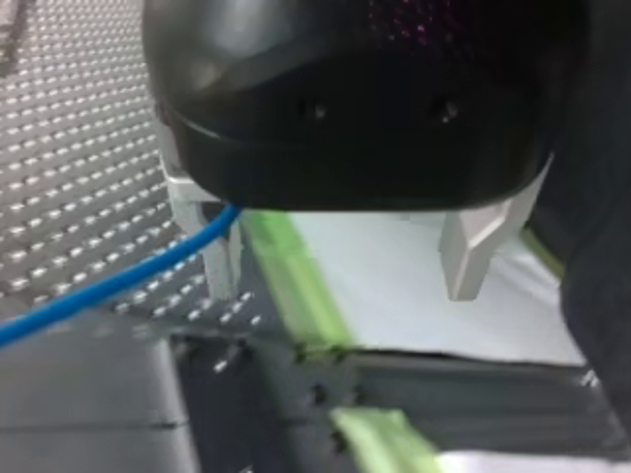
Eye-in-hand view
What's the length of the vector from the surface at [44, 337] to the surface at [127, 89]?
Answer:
~30.1 cm
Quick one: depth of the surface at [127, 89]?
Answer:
~51.2 cm
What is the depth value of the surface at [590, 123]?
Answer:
~76.9 cm
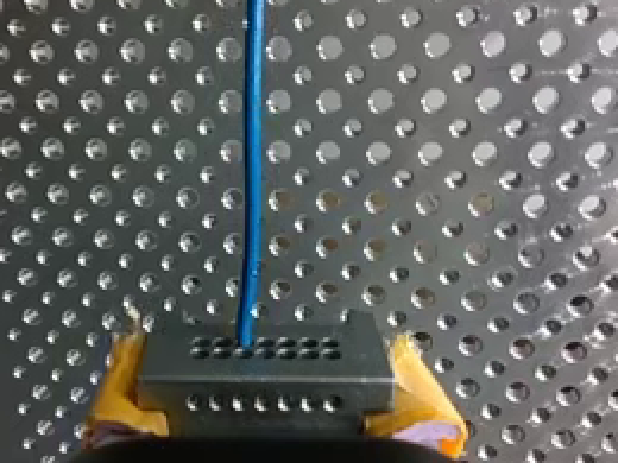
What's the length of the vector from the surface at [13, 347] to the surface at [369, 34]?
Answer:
~21.9 cm
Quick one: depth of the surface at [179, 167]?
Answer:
~30.0 cm
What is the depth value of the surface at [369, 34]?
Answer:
~27.6 cm
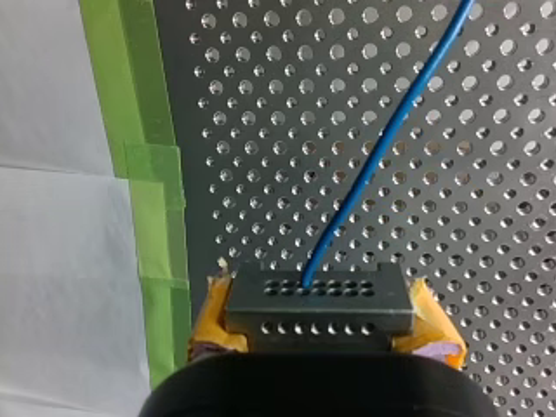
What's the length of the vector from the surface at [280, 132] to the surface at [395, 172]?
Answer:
~8.1 cm
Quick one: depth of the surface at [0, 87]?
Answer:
~38.4 cm
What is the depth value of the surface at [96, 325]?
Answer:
~45.5 cm
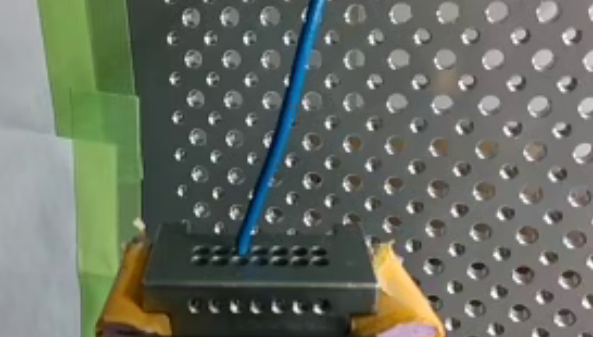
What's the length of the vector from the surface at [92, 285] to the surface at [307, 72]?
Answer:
~18.1 cm
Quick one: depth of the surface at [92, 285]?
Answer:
~37.6 cm
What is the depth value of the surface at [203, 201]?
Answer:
~34.4 cm
